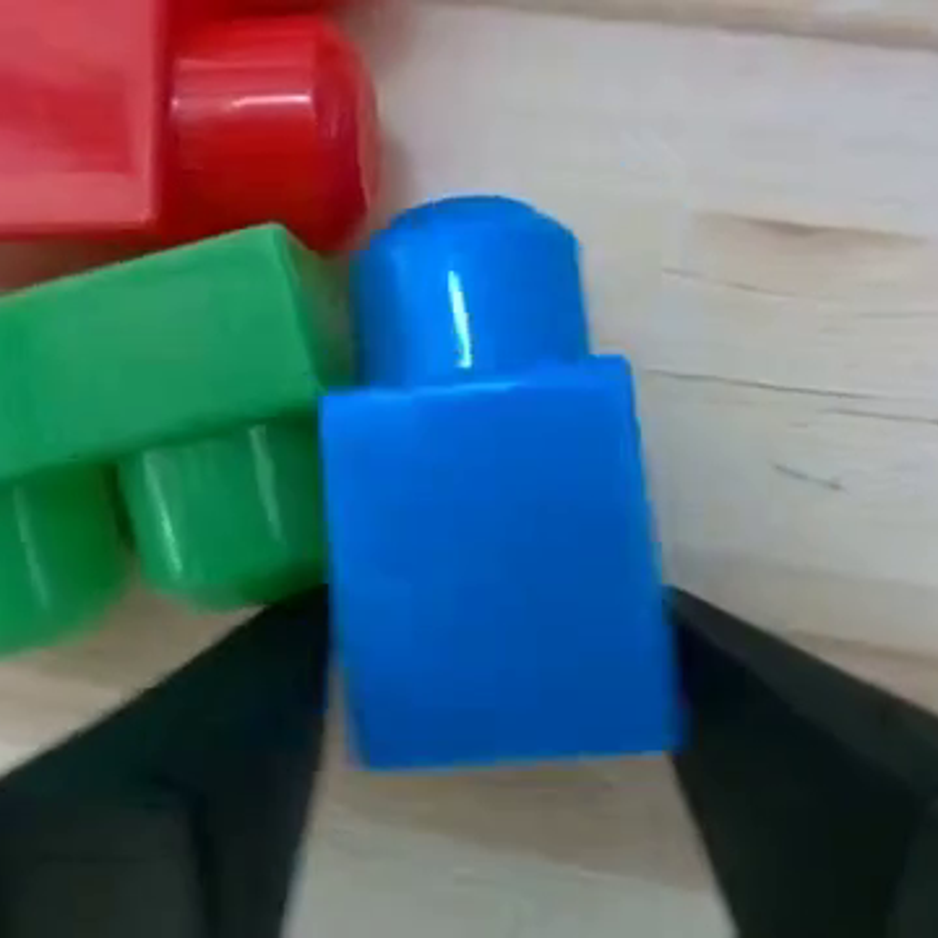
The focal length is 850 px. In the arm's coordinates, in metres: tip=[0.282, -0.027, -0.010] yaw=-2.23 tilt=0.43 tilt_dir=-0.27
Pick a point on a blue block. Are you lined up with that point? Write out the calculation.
Blue block: pixel (488, 496)
Where the gripper would land: (494, 616)
Error right in the image ~ 0.002 m
Error up in the image ~ 0.015 m
Image right, in the arm's axes = (cos(yaw), sin(yaw)) = (cos(-2.23), sin(-2.23)) = (-0.612, -0.790)
Image up, in the arm's axes = (-sin(yaw), cos(yaw)) = (0.790, -0.612)
Move = error right * image right + error up * image up = 0.002 * (-0.612, -0.790) + 0.015 * (0.790, -0.612) = (0.011, -0.011) m
Target = tip + move = (0.282, -0.027) + (0.011, -0.011) = (0.293, -0.038) m
Length of the move = sqrt(0.011**2 + (-0.011)**2) = 0.016 m
Lined up (within 0.02 m)? 0.016 < 0.02, so yes
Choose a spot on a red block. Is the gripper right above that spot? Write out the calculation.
Red block: pixel (87, 118)
Where the gripper would land: (494, 616)
Error right in the image ~ -0.041 m
Error up in the image ~ 0.057 m
Image right, in the arm's axes = (cos(yaw), sin(yaw)) = (cos(-2.23), sin(-2.23)) = (-0.612, -0.790)
Image up, in the arm's axes = (-sin(yaw), cos(yaw)) = (0.790, -0.612)
Move = error right * image right + error up * image up = -0.041 * (-0.612, -0.790) + 0.057 * (0.790, -0.612) = (0.070, -0.002) m
Target = tip + move = (0.282, -0.027) + (0.070, -0.002) = (0.352, -0.029) m
Length of the move = sqrt(0.070**2 + (-0.002)**2) = 0.070 m
Lined up (within 0.02 m)? 0.070 >= 0.02, so no
